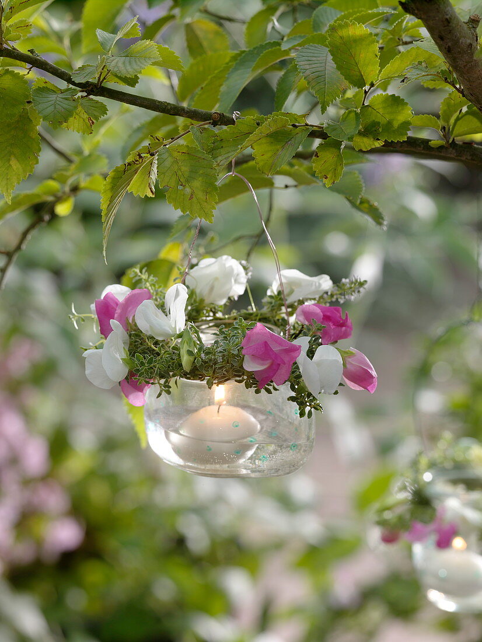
Q: Would you mind estimating how wide the tea light candle at column 215, row 432 is? (in mm) Tell me briefly.
A: My estimate is 48 mm.
Q: Depth-wise, the thin twig at column 262, row 230 or the yellow-green leaf at column 188, row 180: which comes first? Tell me briefly.
A: the yellow-green leaf
Q: Which has the larger distance to the camera, the serrated green leaf at column 119, row 191 or the twisted wire loop at column 264, row 229? Tell me briefly.
A: Looks like the twisted wire loop.
Q: What length does the serrated green leaf at column 119, row 191 have? (in mm) Tell me briefly.
A: Estimated 52 mm.
